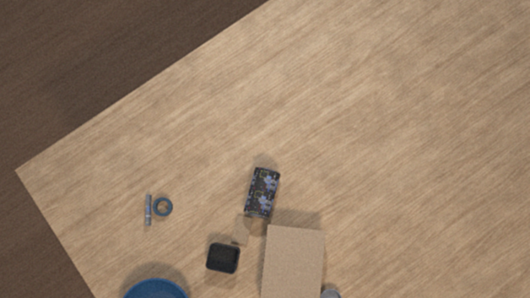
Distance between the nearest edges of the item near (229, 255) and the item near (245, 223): 10mm
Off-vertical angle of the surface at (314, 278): 90°
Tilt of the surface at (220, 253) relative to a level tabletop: 0°
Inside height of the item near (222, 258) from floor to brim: 42mm
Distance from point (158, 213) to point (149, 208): 25mm
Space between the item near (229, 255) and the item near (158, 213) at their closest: 133mm
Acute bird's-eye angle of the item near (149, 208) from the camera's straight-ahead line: 2°
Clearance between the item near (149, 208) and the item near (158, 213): 7mm
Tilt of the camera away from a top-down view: 12°
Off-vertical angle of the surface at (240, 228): 90°
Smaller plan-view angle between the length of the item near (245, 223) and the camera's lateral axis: 77°
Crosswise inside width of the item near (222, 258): 59mm
